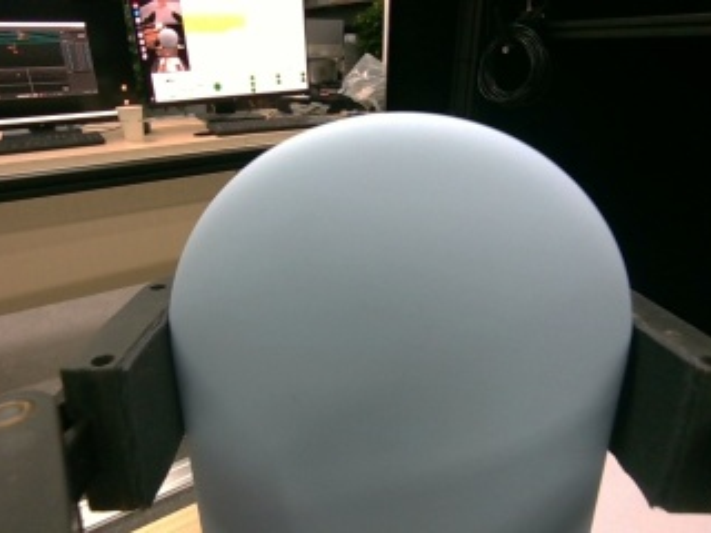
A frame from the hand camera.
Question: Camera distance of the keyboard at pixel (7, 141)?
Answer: 1.43 meters

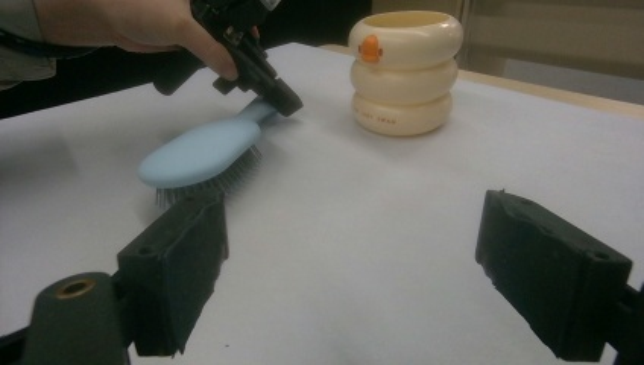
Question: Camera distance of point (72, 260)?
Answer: 0.22 meters

